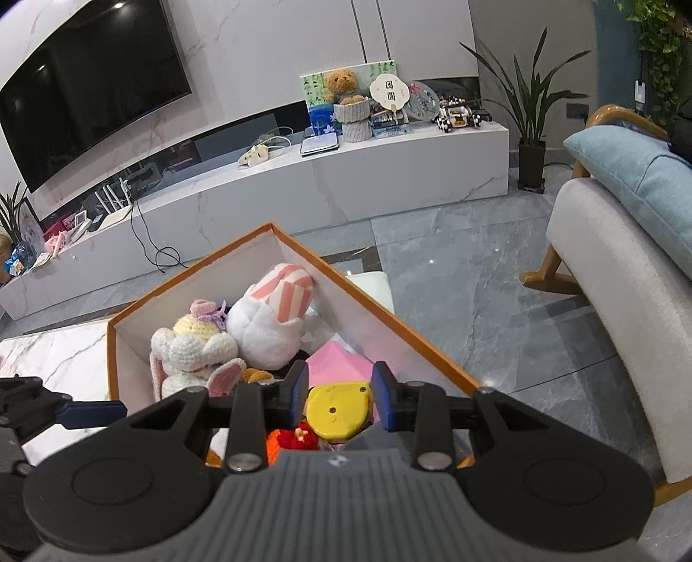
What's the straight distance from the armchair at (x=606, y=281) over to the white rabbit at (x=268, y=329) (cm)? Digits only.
53.5

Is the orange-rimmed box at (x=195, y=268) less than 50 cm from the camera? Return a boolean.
true

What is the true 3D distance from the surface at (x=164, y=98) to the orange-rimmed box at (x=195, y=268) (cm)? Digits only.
119.7

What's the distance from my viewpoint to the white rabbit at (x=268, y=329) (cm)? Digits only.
29.1

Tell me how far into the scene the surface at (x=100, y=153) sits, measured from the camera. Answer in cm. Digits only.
120.6

